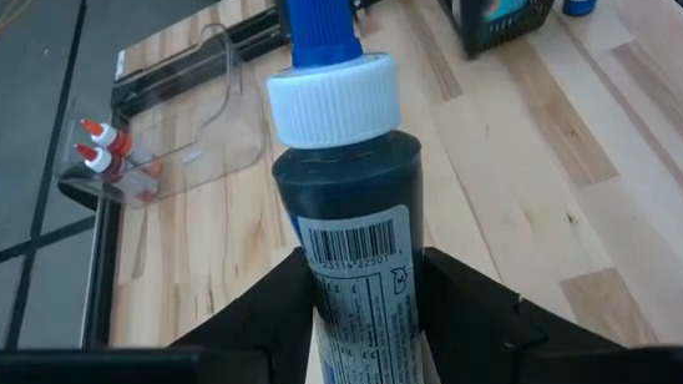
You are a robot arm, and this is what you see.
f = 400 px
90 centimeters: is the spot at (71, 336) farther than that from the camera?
yes
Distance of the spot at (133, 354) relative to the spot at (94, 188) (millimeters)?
Best guess: 581 millimeters.
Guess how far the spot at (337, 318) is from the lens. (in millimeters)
91 millimeters from the camera.
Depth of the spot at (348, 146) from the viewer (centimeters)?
Around 8.1 centimeters.
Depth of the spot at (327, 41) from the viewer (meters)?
0.080 meters from the camera.
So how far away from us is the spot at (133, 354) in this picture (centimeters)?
Close to 3.4 centimeters.
